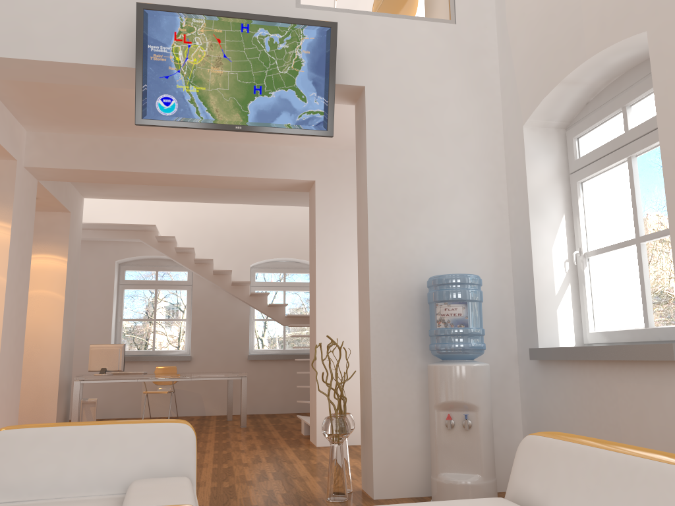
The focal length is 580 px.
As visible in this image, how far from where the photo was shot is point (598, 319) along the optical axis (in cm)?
417

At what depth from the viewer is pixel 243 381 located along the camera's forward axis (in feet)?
27.0

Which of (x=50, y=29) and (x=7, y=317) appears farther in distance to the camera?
(x=7, y=317)

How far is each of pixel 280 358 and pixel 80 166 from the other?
5.09 metres

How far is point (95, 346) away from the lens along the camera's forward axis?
808cm

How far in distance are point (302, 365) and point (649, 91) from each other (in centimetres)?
785

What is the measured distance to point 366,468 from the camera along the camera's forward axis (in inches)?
163

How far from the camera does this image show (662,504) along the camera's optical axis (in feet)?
5.11

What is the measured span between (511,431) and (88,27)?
4.18 m

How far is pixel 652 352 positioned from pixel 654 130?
1393 mm

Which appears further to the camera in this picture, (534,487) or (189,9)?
(189,9)

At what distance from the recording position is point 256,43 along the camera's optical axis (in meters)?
4.13

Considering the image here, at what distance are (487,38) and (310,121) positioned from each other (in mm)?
1697

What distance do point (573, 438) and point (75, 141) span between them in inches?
236

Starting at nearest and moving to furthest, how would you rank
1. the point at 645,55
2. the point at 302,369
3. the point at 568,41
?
the point at 645,55
the point at 568,41
the point at 302,369

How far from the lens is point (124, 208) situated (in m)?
10.2

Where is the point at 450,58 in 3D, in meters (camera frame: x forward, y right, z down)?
(4.66, 0.90, -1.55)

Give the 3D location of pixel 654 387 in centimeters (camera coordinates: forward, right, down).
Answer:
(295, 160, 68)

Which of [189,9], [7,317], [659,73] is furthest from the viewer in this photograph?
[7,317]

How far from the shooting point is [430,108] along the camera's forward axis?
4.55 m

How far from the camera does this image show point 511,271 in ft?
14.6

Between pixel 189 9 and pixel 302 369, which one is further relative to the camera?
pixel 302 369

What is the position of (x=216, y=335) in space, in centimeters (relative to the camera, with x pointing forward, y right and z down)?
(1015, -210, 144)
